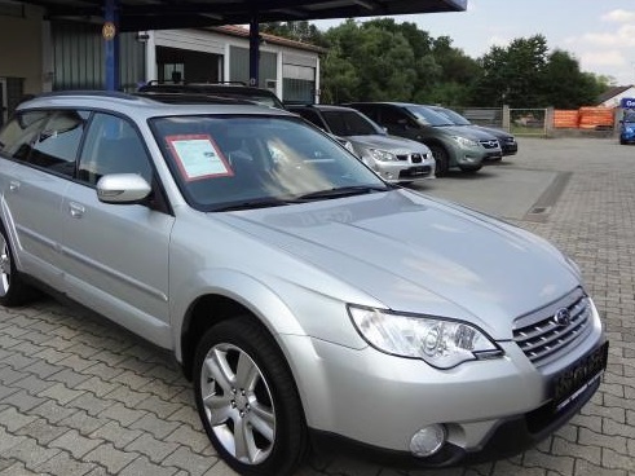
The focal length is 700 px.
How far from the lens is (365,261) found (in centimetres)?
284

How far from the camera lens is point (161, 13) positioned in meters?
18.4

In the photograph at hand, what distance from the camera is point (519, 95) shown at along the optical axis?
78.7 meters

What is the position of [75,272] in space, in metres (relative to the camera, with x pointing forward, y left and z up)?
(4.12, 1.44, -0.20)

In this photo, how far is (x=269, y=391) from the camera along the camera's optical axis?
277cm

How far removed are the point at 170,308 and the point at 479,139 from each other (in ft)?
44.9

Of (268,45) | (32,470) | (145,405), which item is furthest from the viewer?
(268,45)

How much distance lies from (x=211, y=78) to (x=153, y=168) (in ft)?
90.7

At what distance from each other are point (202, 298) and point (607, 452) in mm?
2032

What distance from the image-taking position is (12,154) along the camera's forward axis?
5.11 metres

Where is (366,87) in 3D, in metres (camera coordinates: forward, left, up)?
(73.00, -5.10, 15.68)

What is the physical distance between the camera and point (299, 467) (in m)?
2.94

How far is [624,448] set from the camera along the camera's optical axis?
338cm

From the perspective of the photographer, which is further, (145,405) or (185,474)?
(145,405)

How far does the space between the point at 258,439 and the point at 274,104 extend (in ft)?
27.6

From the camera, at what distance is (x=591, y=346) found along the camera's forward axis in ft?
10.00

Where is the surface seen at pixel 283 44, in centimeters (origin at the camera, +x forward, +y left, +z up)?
(3119, 150, 862)

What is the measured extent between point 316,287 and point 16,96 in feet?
67.5

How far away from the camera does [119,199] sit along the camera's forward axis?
3.34 meters

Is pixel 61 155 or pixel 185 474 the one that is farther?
pixel 61 155

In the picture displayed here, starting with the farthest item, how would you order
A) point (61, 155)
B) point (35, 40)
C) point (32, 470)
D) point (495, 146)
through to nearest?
point (35, 40) > point (495, 146) > point (61, 155) > point (32, 470)

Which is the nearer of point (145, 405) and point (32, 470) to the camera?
point (32, 470)

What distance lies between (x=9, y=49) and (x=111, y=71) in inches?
275
